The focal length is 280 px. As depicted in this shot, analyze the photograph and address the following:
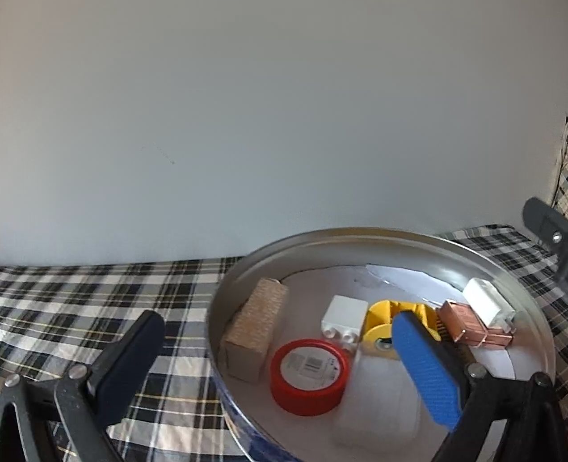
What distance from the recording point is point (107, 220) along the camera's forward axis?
1.106ft

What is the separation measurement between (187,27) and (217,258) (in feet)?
1.05

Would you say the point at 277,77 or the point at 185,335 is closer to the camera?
the point at 185,335

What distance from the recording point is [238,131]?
0.32 meters

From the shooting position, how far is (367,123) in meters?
0.34

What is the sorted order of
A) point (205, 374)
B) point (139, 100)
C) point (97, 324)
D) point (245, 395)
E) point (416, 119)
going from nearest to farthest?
point (245, 395)
point (205, 374)
point (97, 324)
point (139, 100)
point (416, 119)

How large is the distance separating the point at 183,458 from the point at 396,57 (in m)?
0.48

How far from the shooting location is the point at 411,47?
29.6cm

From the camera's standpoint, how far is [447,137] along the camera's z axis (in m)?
0.36

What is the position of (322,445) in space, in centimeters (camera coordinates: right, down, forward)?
(2.5, 13.3, 13.1)

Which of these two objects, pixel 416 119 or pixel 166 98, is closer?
pixel 166 98

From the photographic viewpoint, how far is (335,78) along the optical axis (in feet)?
1.01

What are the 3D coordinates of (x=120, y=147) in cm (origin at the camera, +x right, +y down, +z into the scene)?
(-21.6, -11.2, 30.5)

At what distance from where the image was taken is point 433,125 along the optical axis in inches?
13.68

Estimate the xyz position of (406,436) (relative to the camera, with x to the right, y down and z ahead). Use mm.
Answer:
(81, 133, 127)

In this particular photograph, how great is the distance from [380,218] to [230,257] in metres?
0.23

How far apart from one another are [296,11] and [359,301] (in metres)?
0.34

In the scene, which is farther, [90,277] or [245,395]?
[90,277]

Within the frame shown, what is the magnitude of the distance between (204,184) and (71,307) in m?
0.24

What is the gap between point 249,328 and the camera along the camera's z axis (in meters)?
0.18

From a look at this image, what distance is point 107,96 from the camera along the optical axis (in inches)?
10.85

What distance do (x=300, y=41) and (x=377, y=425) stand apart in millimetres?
394

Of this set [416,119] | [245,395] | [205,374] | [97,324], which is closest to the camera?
[245,395]
